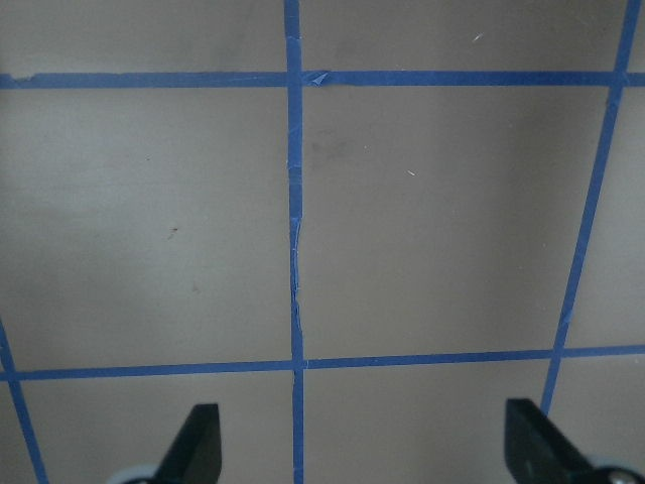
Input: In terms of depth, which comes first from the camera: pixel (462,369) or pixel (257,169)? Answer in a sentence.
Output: Pixel (257,169) is closest.
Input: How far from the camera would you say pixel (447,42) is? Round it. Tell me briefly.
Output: Close to 32 centimeters.
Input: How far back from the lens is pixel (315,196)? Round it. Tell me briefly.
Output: Approximately 36 centimeters.
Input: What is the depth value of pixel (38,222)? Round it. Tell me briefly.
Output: Approximately 35 centimeters.
